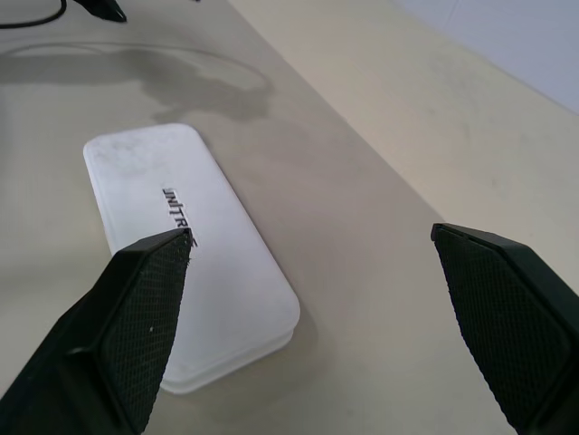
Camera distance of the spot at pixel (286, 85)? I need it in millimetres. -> 417
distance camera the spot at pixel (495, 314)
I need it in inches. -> 2.9
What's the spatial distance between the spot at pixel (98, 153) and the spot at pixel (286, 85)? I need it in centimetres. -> 23.4
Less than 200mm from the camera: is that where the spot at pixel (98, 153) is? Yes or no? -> No
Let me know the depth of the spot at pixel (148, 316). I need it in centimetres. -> 7.1
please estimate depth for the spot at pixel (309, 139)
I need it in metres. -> 0.358
